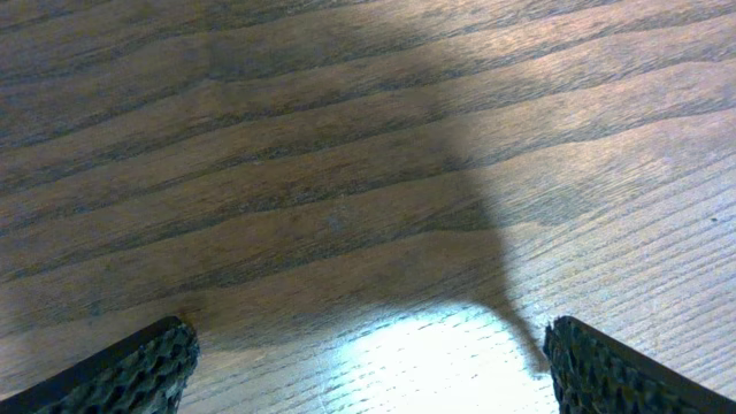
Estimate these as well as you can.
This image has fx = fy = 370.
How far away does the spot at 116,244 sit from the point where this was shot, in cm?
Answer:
~9.1 centimetres
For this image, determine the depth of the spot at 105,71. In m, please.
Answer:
~0.085 metres
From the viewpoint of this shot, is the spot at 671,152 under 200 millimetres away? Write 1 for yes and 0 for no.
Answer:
1
